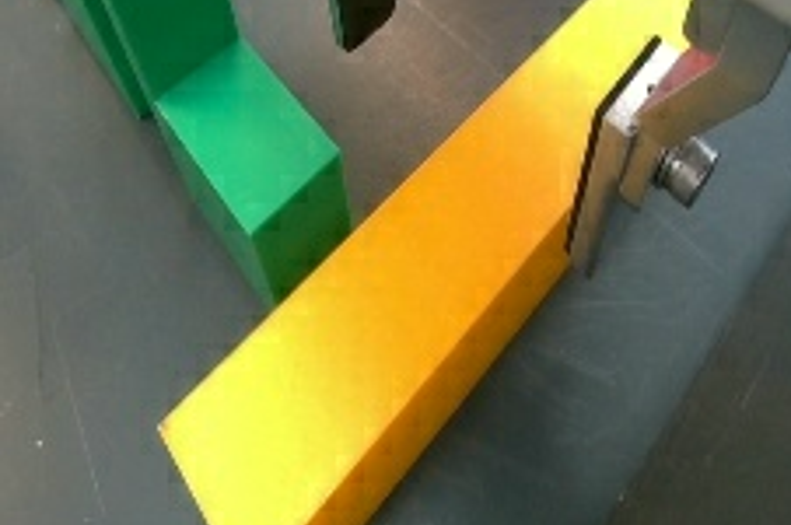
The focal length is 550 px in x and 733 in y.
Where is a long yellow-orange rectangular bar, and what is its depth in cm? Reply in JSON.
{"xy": [288, 446], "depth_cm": 12.2}
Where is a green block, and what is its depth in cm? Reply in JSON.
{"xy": [267, 176], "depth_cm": 14.5}
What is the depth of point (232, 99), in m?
0.16
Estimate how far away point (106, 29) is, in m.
0.19
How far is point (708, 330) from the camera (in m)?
0.17
